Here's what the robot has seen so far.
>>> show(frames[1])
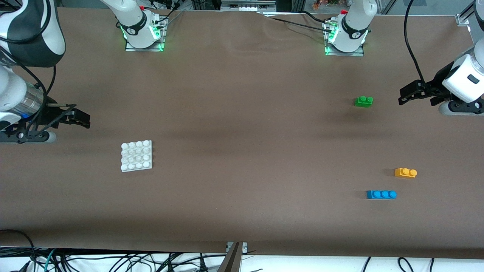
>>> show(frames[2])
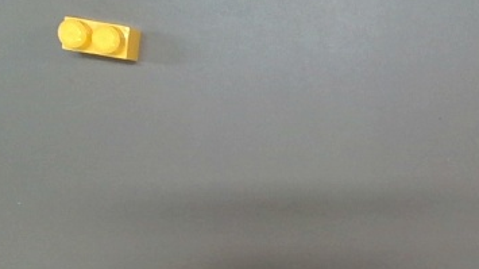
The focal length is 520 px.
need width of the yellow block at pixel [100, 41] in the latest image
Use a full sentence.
The span of the yellow block at pixel [100, 41] in the latest image from edge to edge is 33 mm.
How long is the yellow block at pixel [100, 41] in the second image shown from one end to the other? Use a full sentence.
The estimate for the length of the yellow block at pixel [100, 41] in the second image shown is 74 mm.
